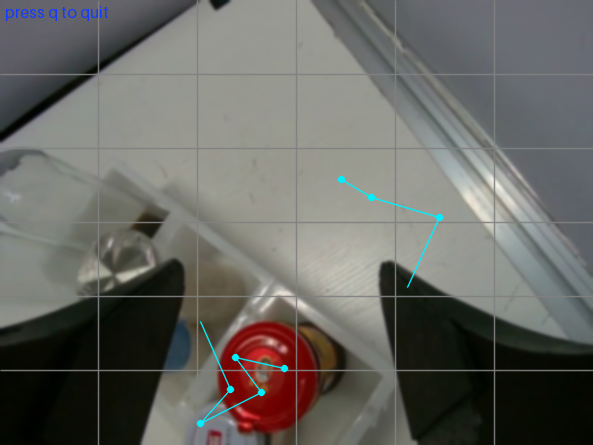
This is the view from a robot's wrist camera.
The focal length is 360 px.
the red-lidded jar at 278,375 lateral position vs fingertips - Left: 0.2 inches
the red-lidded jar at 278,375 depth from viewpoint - 8.7 inches
